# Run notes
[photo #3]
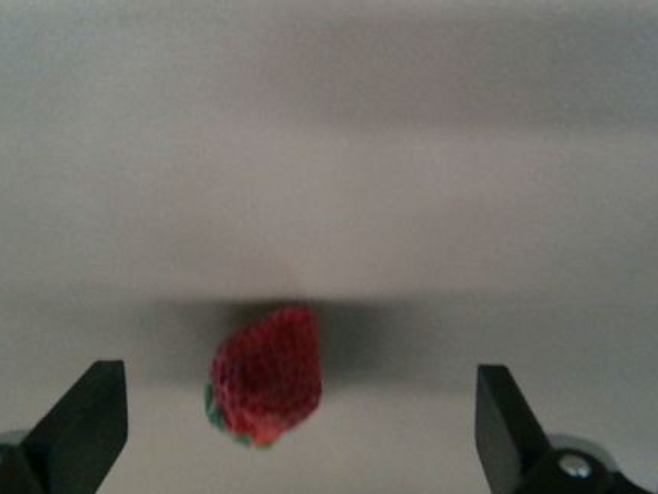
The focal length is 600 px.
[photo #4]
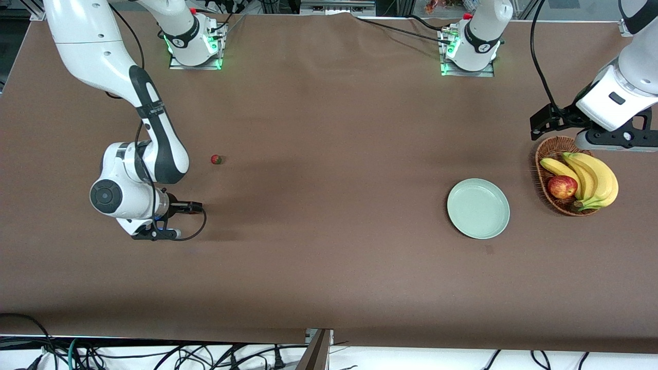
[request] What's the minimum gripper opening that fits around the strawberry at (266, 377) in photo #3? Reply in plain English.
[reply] Approximately 3.1 cm.
